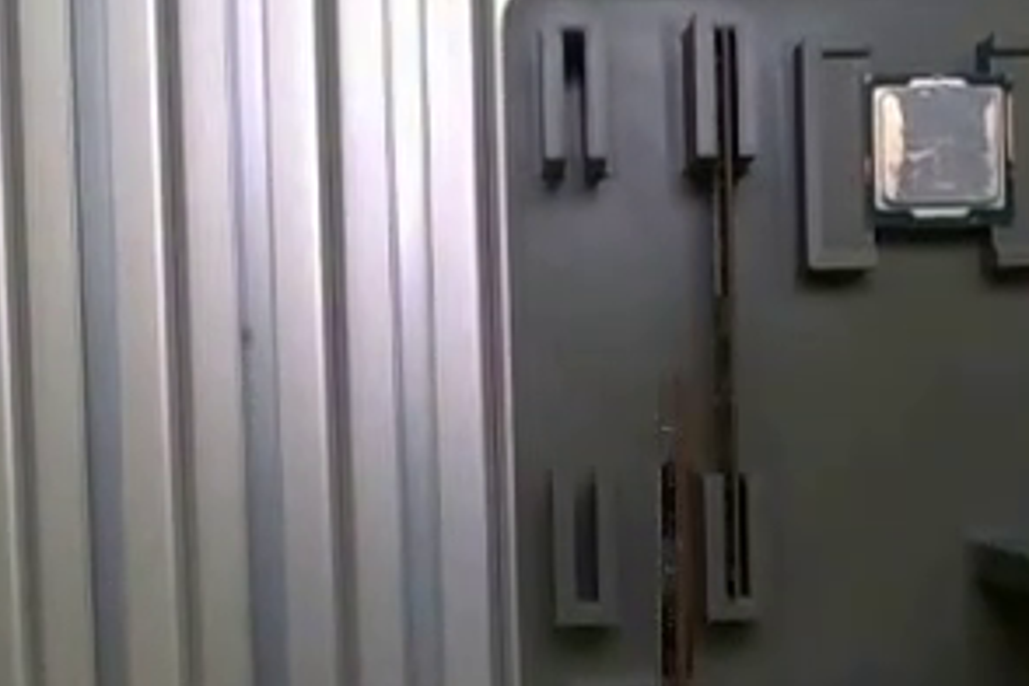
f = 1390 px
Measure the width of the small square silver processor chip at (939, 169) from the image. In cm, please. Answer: Best guess: 3.3cm.
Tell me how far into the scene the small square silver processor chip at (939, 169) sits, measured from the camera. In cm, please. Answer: It's 33.3cm away.
